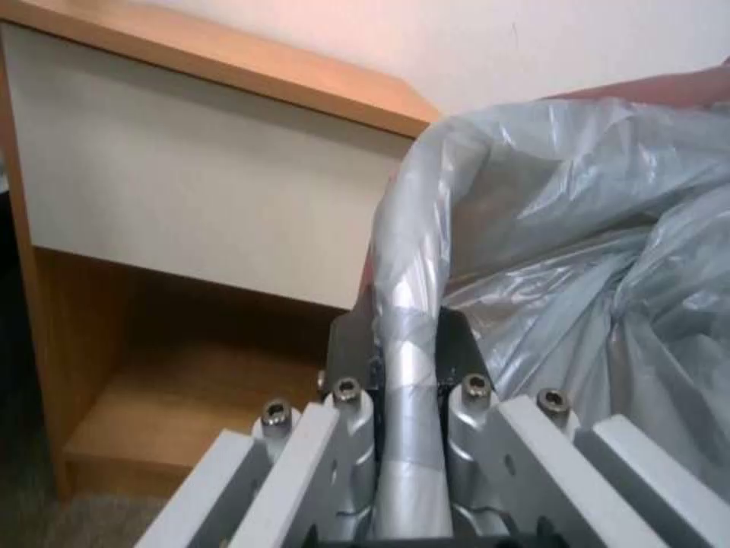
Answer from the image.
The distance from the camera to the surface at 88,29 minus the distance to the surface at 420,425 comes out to eight inches.
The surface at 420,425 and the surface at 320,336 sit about twenty-six inches from each other.
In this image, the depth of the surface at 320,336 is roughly twenty-nine inches.
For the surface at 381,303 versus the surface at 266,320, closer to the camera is the surface at 381,303.
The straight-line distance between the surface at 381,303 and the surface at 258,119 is eleven inches.
